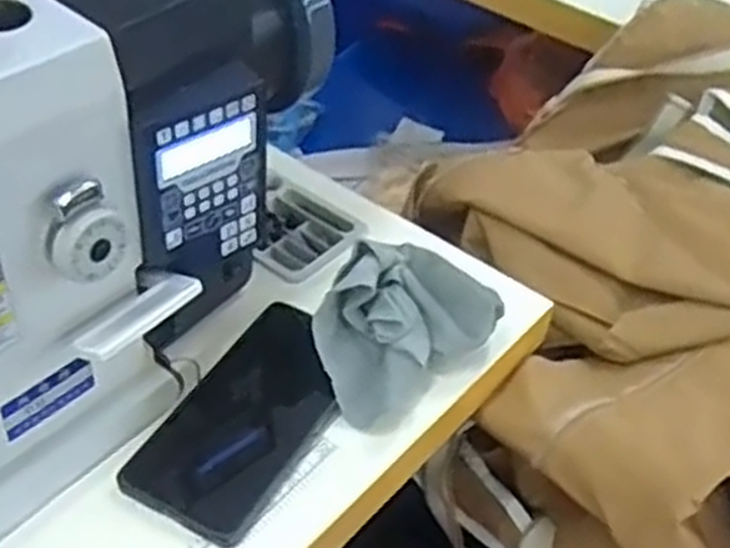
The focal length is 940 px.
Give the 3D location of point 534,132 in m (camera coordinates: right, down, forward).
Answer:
(0.162, -0.134, 0.909)

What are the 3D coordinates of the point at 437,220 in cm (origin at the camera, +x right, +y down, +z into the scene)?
(5.9, -4.3, 78.0)

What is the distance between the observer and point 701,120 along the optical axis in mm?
829

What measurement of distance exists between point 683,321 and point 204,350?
1.113ft

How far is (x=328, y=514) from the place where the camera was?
0.497m

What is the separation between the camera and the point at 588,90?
2.956 ft

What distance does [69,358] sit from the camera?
1.638 feet

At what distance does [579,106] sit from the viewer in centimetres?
89.8

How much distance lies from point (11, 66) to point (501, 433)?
1.212 feet

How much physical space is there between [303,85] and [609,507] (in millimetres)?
313

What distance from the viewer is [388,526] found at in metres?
1.066

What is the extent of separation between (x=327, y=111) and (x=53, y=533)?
2.632 feet

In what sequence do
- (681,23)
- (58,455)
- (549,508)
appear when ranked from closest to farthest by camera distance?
(58,455), (549,508), (681,23)

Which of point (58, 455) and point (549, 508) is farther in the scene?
point (549, 508)

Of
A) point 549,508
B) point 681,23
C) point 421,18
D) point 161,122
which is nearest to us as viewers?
point 161,122

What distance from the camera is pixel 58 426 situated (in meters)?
0.525

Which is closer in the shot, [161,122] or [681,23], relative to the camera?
[161,122]

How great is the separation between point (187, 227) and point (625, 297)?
0.352 meters

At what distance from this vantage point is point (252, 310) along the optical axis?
1.956 feet

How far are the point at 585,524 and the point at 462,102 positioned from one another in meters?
0.777

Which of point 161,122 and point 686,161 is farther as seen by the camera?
point 686,161

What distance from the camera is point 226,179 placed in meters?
0.507

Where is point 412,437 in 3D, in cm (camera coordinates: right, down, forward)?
(2.7, 9.5, 54.0)
